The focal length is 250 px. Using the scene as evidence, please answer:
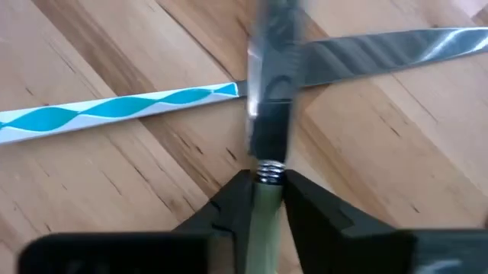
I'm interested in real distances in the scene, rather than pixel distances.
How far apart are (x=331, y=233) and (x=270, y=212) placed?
0.032 metres

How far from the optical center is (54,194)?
110mm

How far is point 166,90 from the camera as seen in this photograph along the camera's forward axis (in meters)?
0.101

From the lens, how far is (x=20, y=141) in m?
0.109

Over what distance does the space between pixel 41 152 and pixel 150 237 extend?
108 millimetres

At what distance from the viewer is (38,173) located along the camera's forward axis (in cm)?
11.0

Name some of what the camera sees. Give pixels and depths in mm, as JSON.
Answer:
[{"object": "blue-striped-handled knife", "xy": [115, 114], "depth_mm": 98}, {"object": "pale-green-handled knife", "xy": [266, 114], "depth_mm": 90}, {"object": "blade", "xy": [266, 199], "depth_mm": 92}]

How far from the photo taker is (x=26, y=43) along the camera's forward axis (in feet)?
0.349

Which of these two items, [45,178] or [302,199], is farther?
[45,178]

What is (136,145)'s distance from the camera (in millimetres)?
104

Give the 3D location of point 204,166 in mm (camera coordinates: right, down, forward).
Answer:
(-18, 12, 102)

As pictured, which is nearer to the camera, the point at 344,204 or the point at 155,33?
the point at 344,204

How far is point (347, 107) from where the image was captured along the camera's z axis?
0.095 metres

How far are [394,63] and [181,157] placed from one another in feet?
0.298

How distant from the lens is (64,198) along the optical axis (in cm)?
10.9

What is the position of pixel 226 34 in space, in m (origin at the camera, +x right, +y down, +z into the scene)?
(-0.009, -0.041, 0.098)
